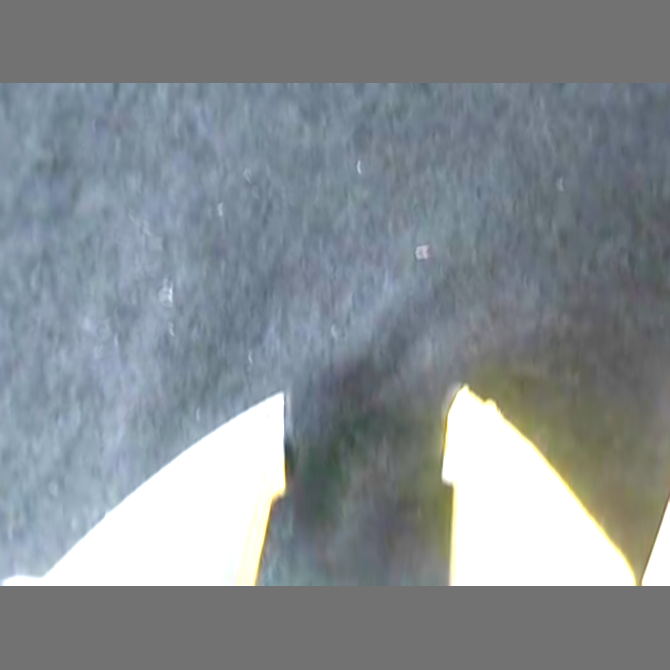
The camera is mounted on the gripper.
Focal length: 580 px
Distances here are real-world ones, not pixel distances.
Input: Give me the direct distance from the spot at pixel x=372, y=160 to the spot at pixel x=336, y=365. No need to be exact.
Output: 5 centimetres
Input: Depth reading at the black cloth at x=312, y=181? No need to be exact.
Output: 15 centimetres
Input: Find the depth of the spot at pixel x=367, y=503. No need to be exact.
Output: 15 centimetres
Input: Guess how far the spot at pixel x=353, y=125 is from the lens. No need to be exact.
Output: 15 centimetres
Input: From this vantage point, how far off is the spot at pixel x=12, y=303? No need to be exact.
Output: 14 centimetres
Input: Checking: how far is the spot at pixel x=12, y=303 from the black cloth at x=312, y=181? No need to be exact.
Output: 8 centimetres
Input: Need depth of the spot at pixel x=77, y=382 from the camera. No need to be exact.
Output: 14 centimetres
